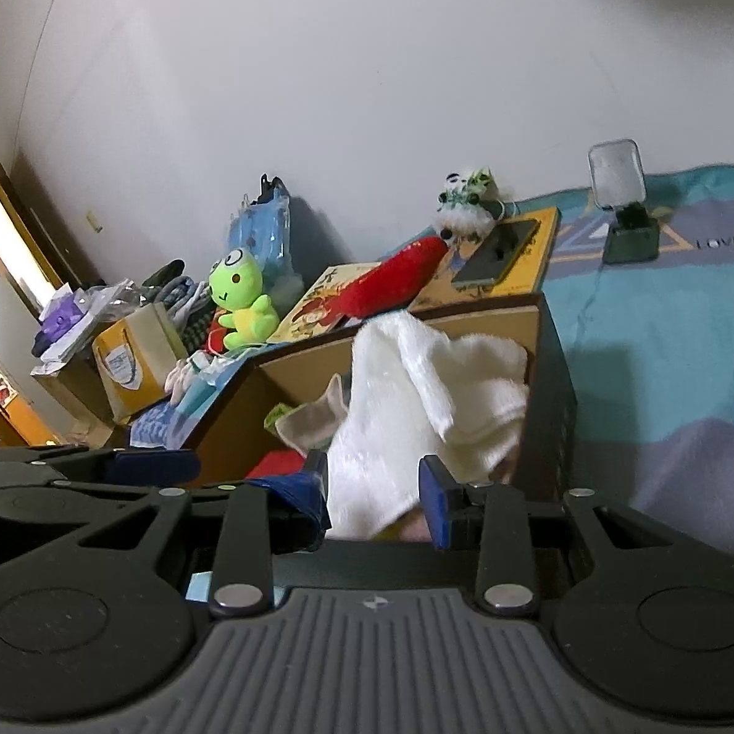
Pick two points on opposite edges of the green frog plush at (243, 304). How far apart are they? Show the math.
Real size ≈ 17.1 cm
Opposite edges: (230, 252), (254, 344)
Size in the image = √((254 − 230)² + (344 − 252)²) = 95 px
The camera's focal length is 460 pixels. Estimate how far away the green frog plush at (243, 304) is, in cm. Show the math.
Distance from the camera = focal length × real size / size in the image = 460 × 17.1 / 95 = 82.8 cm
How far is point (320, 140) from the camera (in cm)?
78.0
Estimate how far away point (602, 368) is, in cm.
37.1
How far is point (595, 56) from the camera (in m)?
0.46
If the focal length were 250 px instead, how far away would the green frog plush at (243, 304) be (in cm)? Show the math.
Distance from the camera = focal length × real size / size in the image = 250 × 17.1 / 95 = 45.0 cm
